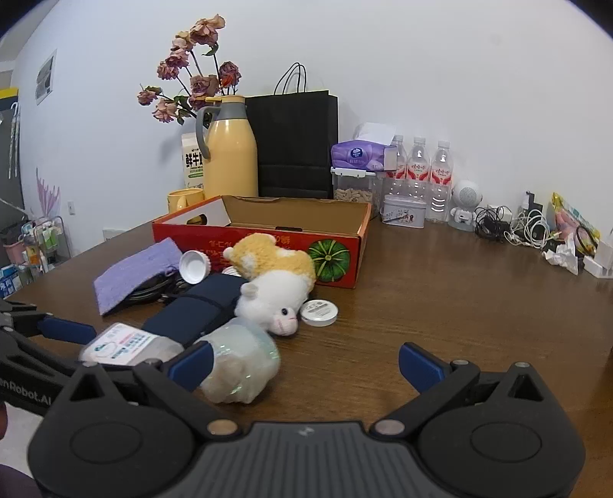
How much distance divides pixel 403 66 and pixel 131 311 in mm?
830

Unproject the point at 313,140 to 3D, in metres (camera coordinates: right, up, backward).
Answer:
(0.017, 0.341, -0.654)

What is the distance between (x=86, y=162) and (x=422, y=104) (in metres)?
1.579

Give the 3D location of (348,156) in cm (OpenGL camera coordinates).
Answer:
(9.6, 28.2, -62.6)

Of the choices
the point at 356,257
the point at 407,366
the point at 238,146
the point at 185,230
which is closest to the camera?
the point at 407,366

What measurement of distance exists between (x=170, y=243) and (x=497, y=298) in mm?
483

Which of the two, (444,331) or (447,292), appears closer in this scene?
(444,331)

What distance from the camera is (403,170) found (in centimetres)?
67.7

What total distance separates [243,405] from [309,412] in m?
0.051

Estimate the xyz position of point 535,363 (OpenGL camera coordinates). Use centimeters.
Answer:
(24.4, -9.3, -22.1)

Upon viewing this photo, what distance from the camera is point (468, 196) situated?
0.629 m

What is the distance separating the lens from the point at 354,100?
0.672m

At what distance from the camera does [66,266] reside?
0.432 meters

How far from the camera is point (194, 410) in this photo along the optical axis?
6.1cm

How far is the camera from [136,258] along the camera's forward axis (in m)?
0.364

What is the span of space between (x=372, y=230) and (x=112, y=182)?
1236mm

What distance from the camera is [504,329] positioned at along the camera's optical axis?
28.0 cm

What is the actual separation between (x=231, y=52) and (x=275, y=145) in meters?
0.420

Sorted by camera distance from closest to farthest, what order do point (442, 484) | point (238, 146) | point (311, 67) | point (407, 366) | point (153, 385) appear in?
point (442, 484)
point (153, 385)
point (407, 366)
point (238, 146)
point (311, 67)

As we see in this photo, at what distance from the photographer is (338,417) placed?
19.2 centimetres

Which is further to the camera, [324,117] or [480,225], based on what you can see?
[480,225]

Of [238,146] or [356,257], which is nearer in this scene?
[356,257]

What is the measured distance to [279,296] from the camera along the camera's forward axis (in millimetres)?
266
